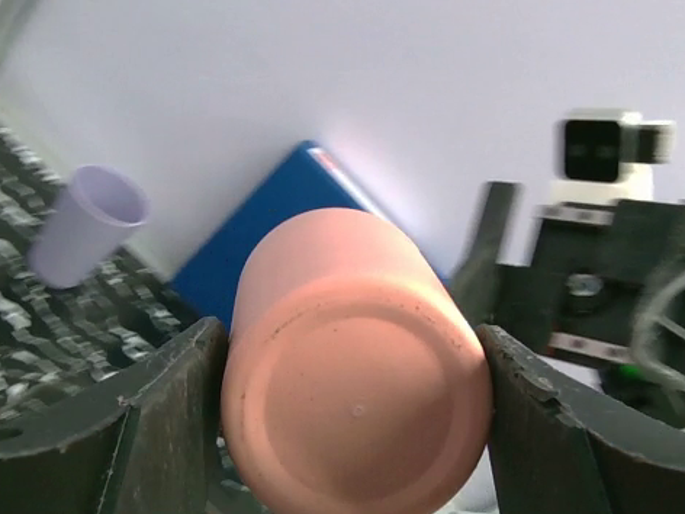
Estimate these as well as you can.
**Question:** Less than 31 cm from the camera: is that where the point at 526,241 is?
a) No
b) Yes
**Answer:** a

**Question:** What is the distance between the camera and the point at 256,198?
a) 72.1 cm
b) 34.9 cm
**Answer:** a

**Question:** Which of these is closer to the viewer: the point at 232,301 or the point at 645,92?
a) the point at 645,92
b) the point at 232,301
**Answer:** a

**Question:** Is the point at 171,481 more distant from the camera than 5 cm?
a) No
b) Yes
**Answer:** b

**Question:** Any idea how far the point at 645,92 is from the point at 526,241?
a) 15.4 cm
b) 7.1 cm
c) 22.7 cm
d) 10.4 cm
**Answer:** c

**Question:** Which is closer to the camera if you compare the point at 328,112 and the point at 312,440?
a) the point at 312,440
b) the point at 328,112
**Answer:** a

